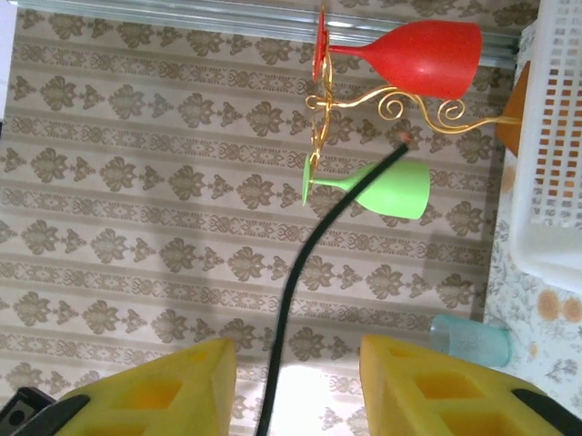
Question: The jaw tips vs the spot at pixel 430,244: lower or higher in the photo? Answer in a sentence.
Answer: In the photo, the jaw tips appear lower than the spot at pixel 430,244.

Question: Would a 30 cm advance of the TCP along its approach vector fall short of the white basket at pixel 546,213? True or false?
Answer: false

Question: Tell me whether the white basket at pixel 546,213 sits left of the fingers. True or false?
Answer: false

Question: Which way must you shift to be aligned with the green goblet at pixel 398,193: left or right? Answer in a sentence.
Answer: From the hand's current position, the green goblet at pixel 398,193 is to the right.

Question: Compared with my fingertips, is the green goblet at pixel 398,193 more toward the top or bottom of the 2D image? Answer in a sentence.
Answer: The green goblet at pixel 398,193 is nearer the top of the 2D image than the fingertips.

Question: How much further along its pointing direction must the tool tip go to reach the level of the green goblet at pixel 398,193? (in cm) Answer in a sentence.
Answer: The axial distance from the jaws to the green goblet at pixel 398,193 is 38.3 cm.

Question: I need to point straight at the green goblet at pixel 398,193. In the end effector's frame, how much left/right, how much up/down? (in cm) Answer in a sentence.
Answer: Move the gripper 14.5 cm to the right and 10.3 cm down.

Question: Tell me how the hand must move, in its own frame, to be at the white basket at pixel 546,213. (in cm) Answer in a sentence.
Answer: It's 26.4 cm to the right, 7.8 cm down and 26.1 cm forward.

